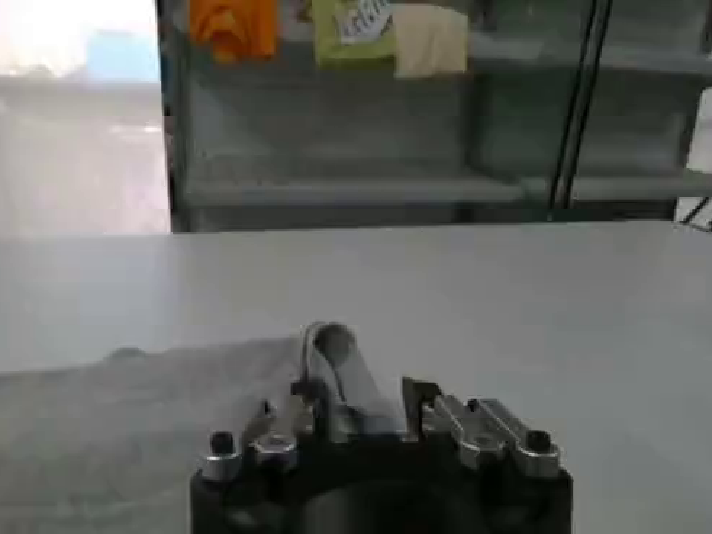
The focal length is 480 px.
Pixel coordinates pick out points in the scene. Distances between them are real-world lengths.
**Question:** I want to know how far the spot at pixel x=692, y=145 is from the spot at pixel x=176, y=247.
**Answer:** 6.6 feet

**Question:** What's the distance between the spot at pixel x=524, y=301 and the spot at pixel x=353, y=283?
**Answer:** 0.5 feet

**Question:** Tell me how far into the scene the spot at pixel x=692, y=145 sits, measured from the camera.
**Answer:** 6.1 feet

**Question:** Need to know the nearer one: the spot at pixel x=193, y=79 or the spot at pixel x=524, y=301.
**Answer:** the spot at pixel x=524, y=301

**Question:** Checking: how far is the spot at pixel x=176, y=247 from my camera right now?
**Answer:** 1.7 feet

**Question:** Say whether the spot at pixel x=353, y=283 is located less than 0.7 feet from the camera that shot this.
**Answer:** no

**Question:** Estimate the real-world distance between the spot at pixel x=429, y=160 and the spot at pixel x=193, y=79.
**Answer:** 2.5 feet

